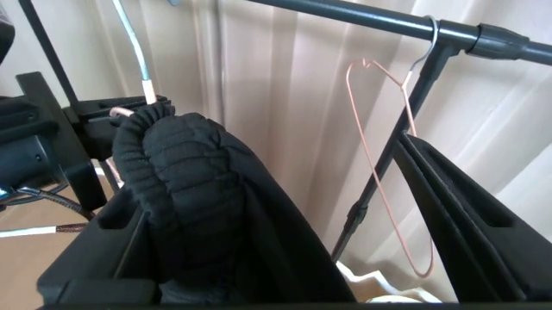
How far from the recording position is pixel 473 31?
30.1cm
